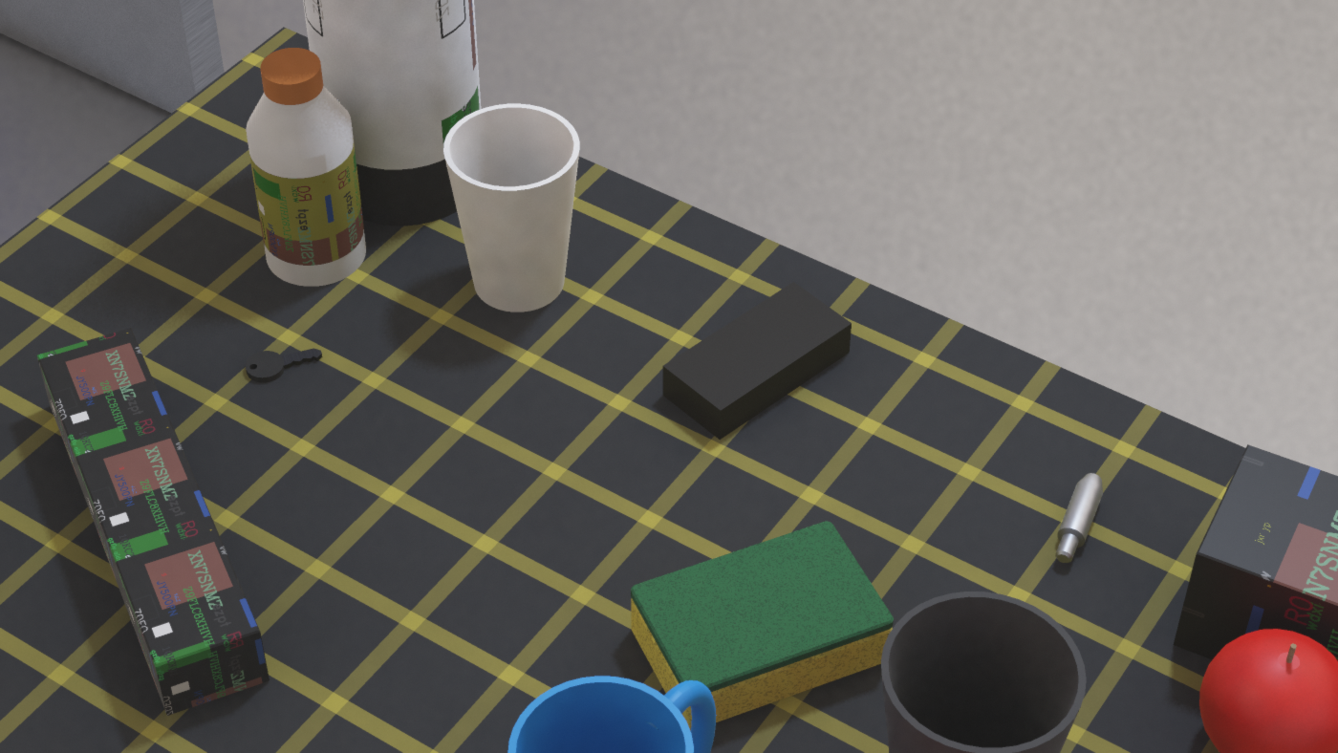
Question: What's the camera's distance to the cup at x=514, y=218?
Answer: approximately 116.7 cm

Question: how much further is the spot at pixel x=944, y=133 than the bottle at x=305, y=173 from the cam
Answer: approximately 110.9 cm

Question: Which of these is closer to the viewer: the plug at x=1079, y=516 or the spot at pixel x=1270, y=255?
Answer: the plug at x=1079, y=516

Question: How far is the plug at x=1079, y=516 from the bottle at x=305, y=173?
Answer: approximately 42.1 cm

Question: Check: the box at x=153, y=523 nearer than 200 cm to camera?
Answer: yes

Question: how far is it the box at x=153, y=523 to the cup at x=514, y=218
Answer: approximately 23.6 cm

